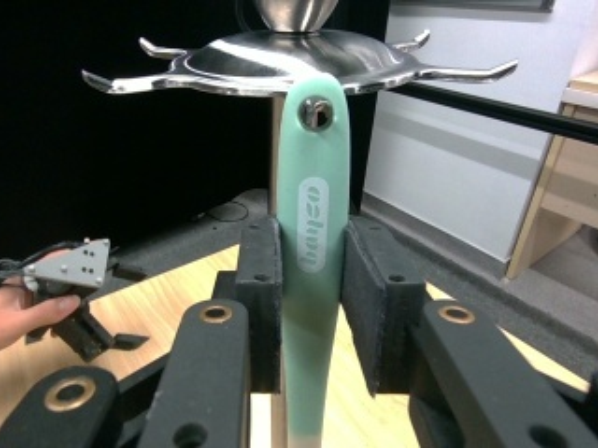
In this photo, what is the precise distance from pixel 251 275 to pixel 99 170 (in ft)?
5.028

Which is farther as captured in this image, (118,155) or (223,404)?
(118,155)

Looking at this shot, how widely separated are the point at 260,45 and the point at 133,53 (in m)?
1.407

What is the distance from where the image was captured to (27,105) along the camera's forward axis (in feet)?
3.863

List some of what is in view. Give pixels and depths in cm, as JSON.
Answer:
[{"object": "handle", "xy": [311, 215], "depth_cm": 9.5}]

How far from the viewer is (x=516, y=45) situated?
130.8 centimetres

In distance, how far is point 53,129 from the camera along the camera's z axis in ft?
4.123

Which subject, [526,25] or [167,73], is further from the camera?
[526,25]

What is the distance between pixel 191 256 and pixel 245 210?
422 millimetres

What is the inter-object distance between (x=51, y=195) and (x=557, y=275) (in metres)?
1.890

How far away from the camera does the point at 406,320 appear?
0.077 meters

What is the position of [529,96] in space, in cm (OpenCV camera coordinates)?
(73.3, -40.8, 132.9)

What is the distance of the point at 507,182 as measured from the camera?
1436mm

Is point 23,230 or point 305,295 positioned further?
point 23,230

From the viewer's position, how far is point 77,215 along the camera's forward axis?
56.57 inches

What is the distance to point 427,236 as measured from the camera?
5.824ft

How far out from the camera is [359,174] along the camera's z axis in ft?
5.336

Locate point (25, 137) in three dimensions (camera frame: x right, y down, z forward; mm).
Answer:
(-854, -271, 1211)
